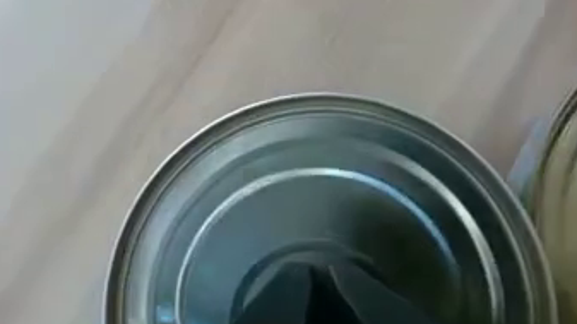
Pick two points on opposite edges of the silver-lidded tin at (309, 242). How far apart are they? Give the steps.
Physical size ≈ 9.2 cm
Opposite edges: (115, 251), (533, 233)
Size in pixels = √((533 - 115)² + (251 - 233)²) = 418 px
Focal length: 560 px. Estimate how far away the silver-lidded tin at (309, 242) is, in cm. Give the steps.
Distance from the camera = focal length × physical size / size in pixels = 560 × 9.2 / 418 = 12.3 cm
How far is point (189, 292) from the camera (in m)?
0.125
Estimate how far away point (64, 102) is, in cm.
16.0
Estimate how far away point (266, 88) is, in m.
0.149
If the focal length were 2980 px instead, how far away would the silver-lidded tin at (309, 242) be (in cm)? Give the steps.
Distance from the camera = focal length × physical size / size in pixels = 2980 × 9.2 / 418 = 65.6 cm
